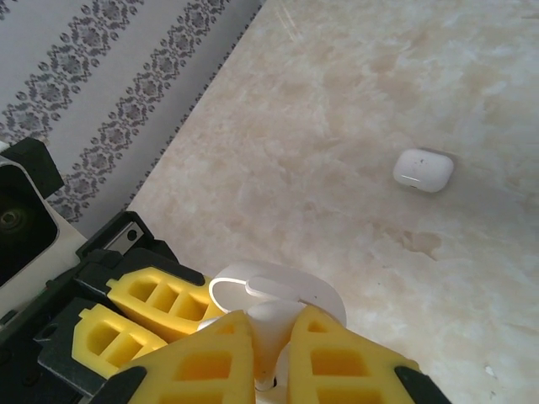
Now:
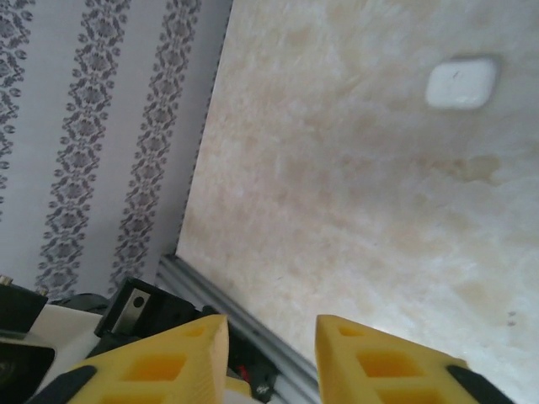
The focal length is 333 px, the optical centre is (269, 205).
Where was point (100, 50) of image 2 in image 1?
[99, 27]
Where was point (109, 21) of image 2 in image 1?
[119, 7]
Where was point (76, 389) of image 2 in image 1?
on the gripper
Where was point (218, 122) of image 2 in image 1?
[190, 138]
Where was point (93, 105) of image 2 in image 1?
[69, 75]
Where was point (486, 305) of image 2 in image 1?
hidden
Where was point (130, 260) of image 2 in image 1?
hidden
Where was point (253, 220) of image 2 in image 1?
[197, 240]
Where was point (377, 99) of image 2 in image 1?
[350, 162]
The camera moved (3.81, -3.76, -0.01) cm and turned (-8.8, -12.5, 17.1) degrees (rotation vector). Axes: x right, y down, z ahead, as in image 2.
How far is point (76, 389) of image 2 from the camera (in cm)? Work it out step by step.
Same point in image 1: it moves with the camera, so can't triangulate
Estimated depth: about 5.7 cm
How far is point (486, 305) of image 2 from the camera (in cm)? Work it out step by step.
Same point in image 1: hidden, so can't triangulate
Estimated depth: about 29.3 cm
